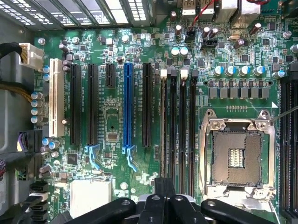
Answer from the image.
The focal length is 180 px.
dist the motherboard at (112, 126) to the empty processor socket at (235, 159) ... 13.8 cm
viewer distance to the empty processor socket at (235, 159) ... 19.5 cm
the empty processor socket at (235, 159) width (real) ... 4.7 cm
